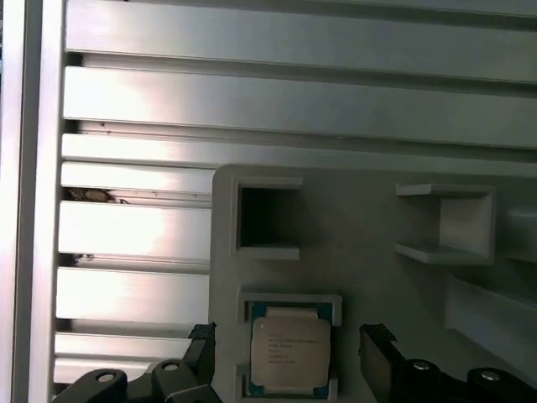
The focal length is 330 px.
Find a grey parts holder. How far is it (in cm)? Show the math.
Position in the image: (466, 217)
Edges: (445, 263), (446, 184)
Size in pixels = √((446 − 445)² + (263 − 184)²) = 79 px
Actual size ≈ 3.8 cm
Distance from the camera = focal length × actual size ÷ size in pixels = 330 × 3.8 ÷ 79 = 15.9 cm
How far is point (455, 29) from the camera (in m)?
0.198
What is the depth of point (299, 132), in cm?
19.8
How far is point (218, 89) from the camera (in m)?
0.196
